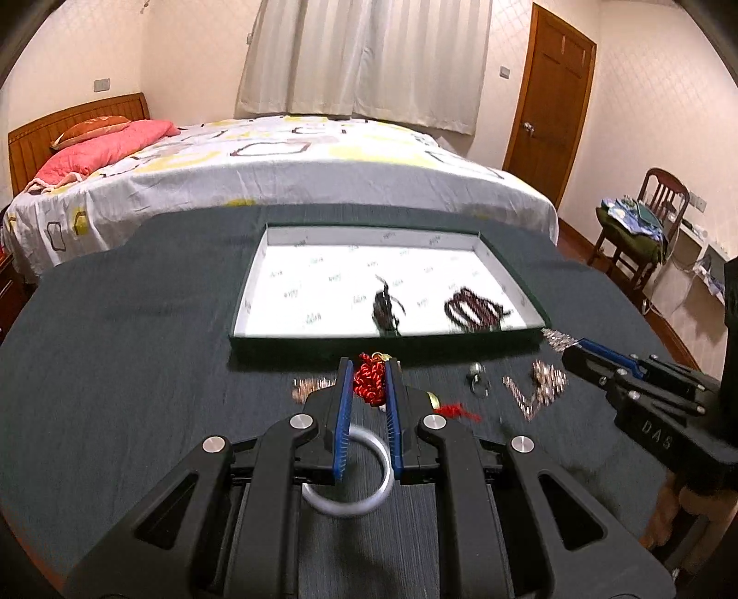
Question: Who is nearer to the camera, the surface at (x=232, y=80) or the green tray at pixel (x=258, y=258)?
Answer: The green tray at pixel (x=258, y=258) is nearer.

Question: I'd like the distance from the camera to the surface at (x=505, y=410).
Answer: It's roughly 22.2 cm from the lens.

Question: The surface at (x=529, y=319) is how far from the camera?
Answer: Approximately 31.1 cm.

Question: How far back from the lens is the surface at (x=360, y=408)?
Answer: Roughly 21.5 cm.

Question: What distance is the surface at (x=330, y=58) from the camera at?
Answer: Close to 132.3 cm.

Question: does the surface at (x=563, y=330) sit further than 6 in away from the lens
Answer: yes

